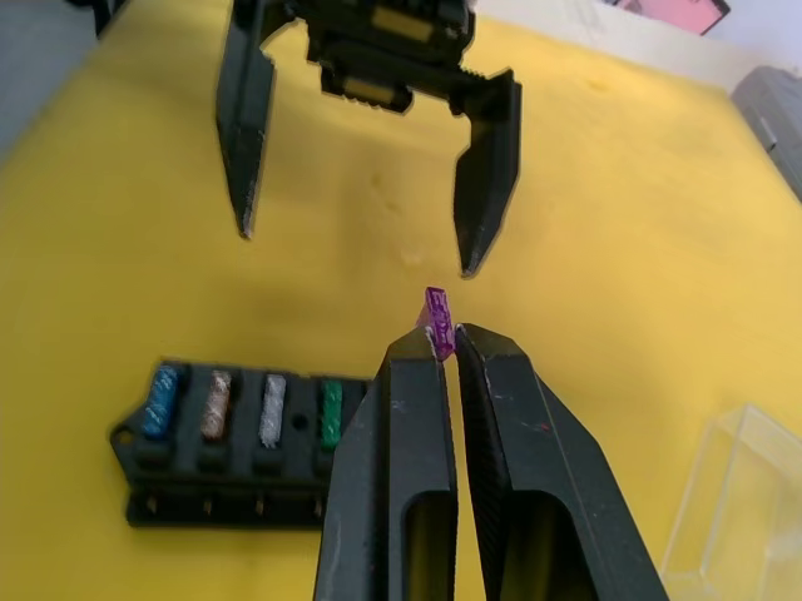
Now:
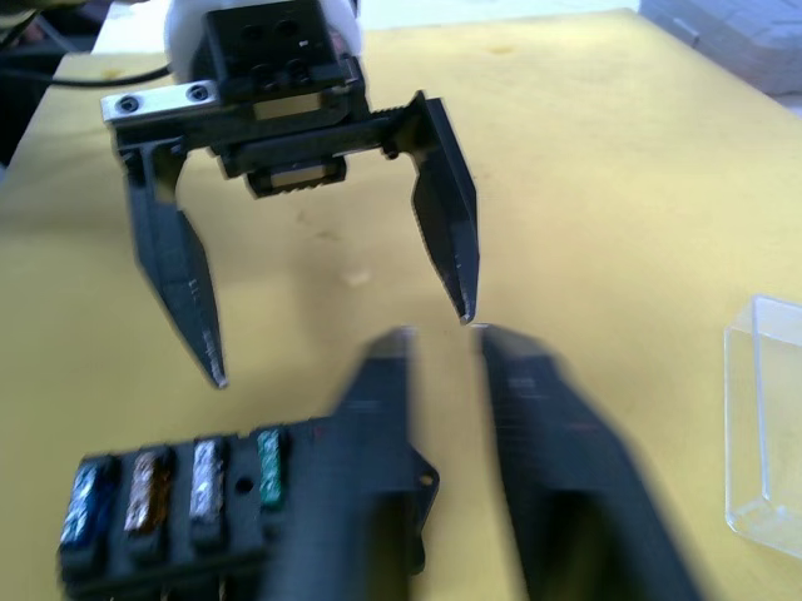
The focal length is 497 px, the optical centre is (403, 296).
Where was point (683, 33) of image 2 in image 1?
[763, 135]
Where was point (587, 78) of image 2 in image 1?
[665, 144]
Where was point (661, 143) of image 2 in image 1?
[710, 232]
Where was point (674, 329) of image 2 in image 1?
[669, 405]
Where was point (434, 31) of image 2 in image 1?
[541, 43]
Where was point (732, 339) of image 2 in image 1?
[714, 432]
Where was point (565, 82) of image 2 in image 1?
[645, 140]
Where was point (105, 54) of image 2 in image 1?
out of view
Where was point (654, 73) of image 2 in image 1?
[726, 163]
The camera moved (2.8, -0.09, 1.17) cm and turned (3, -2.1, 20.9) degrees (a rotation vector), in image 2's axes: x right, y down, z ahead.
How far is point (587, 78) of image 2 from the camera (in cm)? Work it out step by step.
Same point in image 1: (665, 144)
Lens distortion: small
Without the rotation = (665, 144) rotated by (-3, 2.1, -20.9) degrees = (616, 83)
Disparity in x = 616 - 587 = 29 px
Pixels from centre = 616 - 403 = 213 px
Depth = (focal length * move right - pixels from centre * move ahead) / disparity = (497 * 2.8 - 213 * 1.17) / 29 = (1391.6 - 249.21) / 29 = 1142.39 / 29 = 39.4 cm
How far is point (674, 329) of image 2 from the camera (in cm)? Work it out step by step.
Same point in image 1: (669, 405)
Lens distortion: small
Without the rotation = (669, 405) rotated by (-3, 2.1, -20.9) degrees = (722, 326)
Disparity in x = 722 - 674 = 48 px
Pixels from centre = 722 - 403 = 319 px
Depth = (focal length * move right - pixels from centre * move ahead) / disparity = (497 * 2.8 - 319 * 1.17) / 48 = (1391.6 - 373.23) / 48 = 1018.37 / 48 = 21.2 cm
